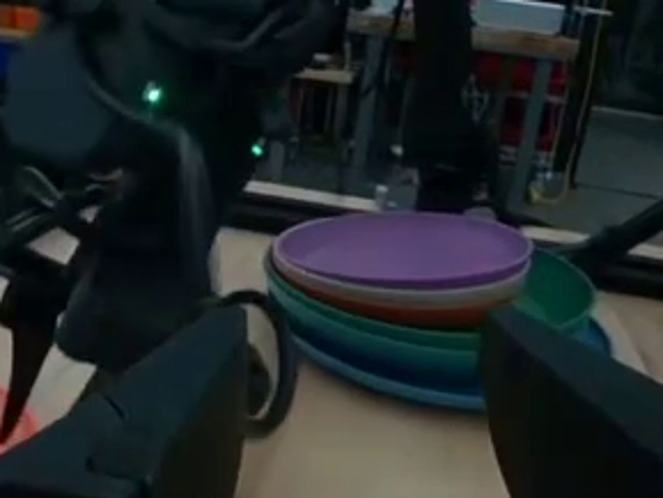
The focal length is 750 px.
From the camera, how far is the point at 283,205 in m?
0.766

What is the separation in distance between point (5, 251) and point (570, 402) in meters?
0.303

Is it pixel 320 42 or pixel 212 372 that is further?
pixel 320 42

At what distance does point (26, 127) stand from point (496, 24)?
7.962 ft

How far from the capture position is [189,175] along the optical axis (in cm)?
29.3

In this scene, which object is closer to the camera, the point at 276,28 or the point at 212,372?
the point at 212,372

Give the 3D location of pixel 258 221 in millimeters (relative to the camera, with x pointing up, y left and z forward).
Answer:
(28, 73, 728)

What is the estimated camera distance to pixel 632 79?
442.3cm

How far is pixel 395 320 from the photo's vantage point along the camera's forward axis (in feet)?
1.605

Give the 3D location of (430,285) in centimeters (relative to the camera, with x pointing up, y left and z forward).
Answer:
(-2.3, -6.3, 48.4)

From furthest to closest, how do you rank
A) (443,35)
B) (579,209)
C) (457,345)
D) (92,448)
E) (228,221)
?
(579,209) > (228,221) > (443,35) > (457,345) > (92,448)

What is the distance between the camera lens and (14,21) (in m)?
2.637

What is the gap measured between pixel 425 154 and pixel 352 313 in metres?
0.244

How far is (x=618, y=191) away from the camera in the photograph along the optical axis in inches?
130.27

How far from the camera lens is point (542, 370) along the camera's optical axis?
0.085 meters

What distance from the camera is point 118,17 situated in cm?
27.3

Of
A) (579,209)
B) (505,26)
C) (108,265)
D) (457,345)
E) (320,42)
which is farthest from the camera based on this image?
(579,209)

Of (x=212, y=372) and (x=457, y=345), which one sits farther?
(x=457, y=345)

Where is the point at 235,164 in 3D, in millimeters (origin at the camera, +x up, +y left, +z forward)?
(39, 44, 335)

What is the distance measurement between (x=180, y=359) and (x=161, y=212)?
224 millimetres

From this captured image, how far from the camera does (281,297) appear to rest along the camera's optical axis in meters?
0.518

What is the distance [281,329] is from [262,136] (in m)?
0.201

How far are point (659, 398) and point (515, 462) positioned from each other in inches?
0.94
